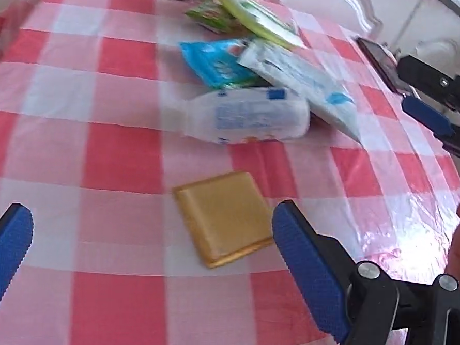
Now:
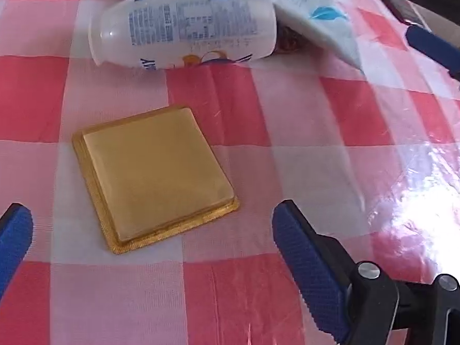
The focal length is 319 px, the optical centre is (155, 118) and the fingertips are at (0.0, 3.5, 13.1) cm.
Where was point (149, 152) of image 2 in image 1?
[228, 202]
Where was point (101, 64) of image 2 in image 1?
[184, 137]
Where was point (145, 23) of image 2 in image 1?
[226, 114]
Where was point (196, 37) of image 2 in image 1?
[258, 126]
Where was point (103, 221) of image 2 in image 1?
[201, 248]
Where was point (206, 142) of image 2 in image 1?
[261, 196]
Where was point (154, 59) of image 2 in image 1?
[228, 138]
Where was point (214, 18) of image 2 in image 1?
[271, 114]
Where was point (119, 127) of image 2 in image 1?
[207, 185]
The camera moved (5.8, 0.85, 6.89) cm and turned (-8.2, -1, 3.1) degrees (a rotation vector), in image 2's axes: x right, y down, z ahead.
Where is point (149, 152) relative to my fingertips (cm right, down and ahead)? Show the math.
Same point in image 1: (228, 202)
Lens distortion: small
With the camera's turn undone = (228, 202) rotated by (8.2, 1, -3.1) degrees = (235, 151)
Parallax in x = 235 - 149 = 86 px
Pixels from centre = 235 - 155 = 80 px
Depth = (focal length * move right - pixels from centre * move ahead) / parallax = (319 * 5.8 - 80 * 6.89) / 86 = (1850.2 - 551.2) / 86 = 1299 / 86 = 15.1 cm
Right of the camera = (x - centre x) * depth / focal length = (149 - 155) * 15.1 / 319 = -0.3 cm
Down from the camera = (y - centre y) * depth / focal length = (152 - 118) * 15.1 / 319 = 1.6 cm
From the fingertips = (right, down, depth) - fingertips = (-0.3, 1.6, 15.1) - (0.0, 3.5, 13.1) = (-0.3, -1.9, 2.0) cm
Between the fingers? no
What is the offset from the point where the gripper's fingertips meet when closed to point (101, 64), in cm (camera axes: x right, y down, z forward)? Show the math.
Same point in image 1: (184, 137)
Lens distortion: small
With the camera's turn undone = (184, 137) rotated by (8.2, 1, -3.1) degrees = (189, 90)
Parallax in x = 189 - 101 = 88 px
Pixels from centre = 189 - 155 = 34 px
Depth = (focal length * move right - pixels from centre * move ahead) / parallax = (319 * 5.8 - 34 * 6.89) / 88 = (1850.2 - 234.26) / 88 = 1615.94 / 88 = 18.4 cm
Right of the camera = (x - centre x) * depth / focal length = (101 - 155) * 18.4 / 319 = -3.1 cm
Down from the camera = (y - centre y) * depth / focal length = (64 - 118) * 18.4 / 319 = -3.1 cm
From the fingertips = (right, down, depth) - fingertips = (-3.1, -3.1, 18.4) - (0.0, 3.5, 13.1) = (-3.1, -6.6, 5.3) cm
Between the fingers? no
